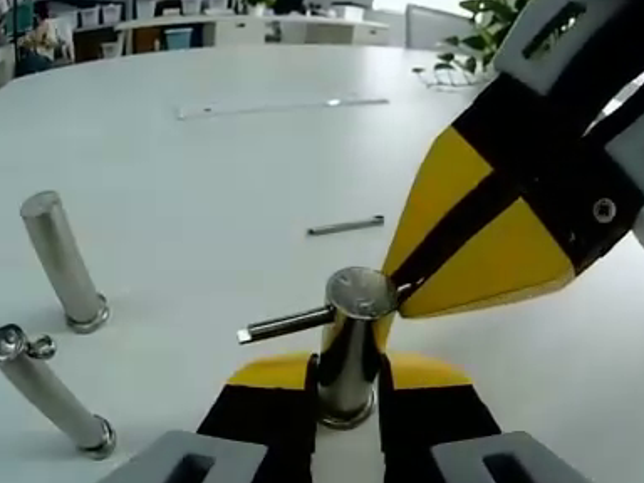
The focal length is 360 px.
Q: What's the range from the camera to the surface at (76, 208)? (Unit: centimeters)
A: 21 centimeters or so.
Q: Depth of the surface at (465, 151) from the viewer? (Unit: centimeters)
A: Close to 9 centimeters.
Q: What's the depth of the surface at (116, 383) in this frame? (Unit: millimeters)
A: Somewhere near 123 millimeters.
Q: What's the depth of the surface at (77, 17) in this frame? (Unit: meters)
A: 3.11 meters.
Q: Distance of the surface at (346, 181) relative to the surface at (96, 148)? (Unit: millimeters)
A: ~246 millimeters
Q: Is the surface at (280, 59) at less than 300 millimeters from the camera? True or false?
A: False
